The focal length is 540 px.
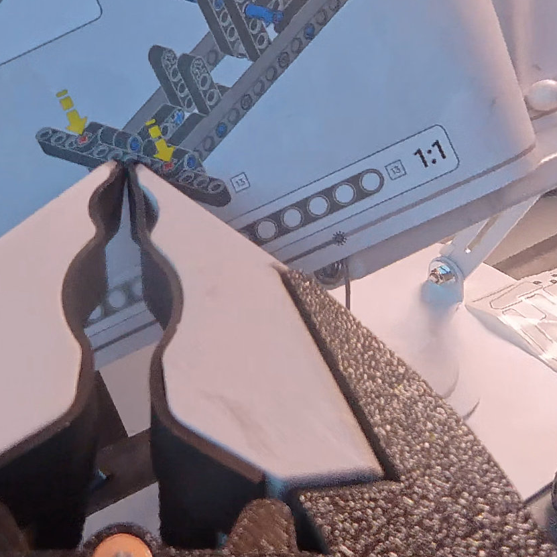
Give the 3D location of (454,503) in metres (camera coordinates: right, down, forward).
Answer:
(0.018, 0.025, 0.072)

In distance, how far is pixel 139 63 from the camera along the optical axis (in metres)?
0.140

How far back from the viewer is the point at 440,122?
173mm

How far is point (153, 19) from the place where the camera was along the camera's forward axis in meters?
0.139

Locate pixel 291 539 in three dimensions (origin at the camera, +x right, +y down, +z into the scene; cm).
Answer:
(0.0, 2.7, 6.3)

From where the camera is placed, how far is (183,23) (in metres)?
0.142

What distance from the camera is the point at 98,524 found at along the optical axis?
277 millimetres

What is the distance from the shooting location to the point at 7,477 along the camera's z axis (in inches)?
2.39

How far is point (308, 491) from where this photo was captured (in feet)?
0.226

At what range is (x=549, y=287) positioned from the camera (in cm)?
39.3

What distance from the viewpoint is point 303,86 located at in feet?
0.518
